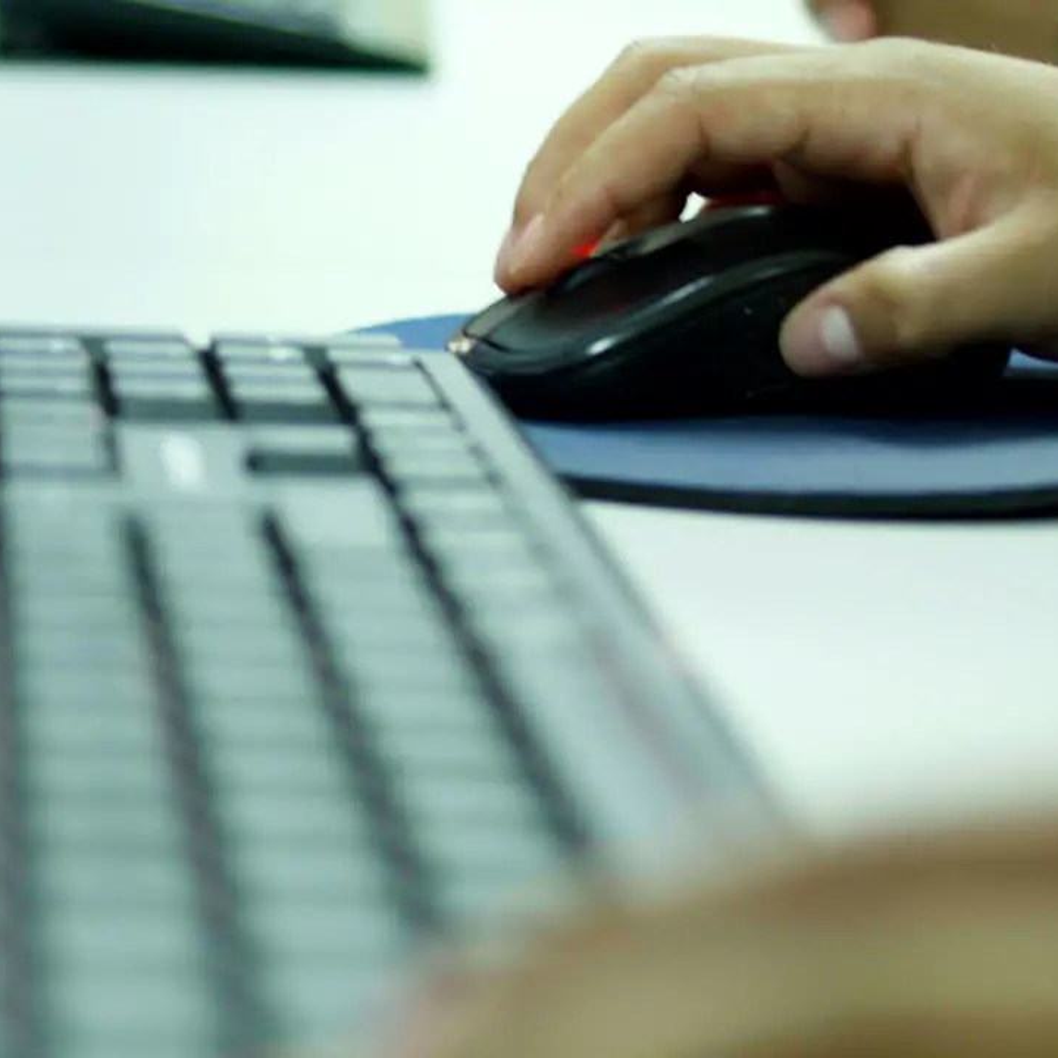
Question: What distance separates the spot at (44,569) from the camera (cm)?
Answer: 37.7 cm

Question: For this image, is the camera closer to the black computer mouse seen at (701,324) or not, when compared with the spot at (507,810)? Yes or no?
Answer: no

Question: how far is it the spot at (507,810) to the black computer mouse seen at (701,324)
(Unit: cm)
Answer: 19.8 cm

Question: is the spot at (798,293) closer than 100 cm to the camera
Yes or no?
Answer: yes

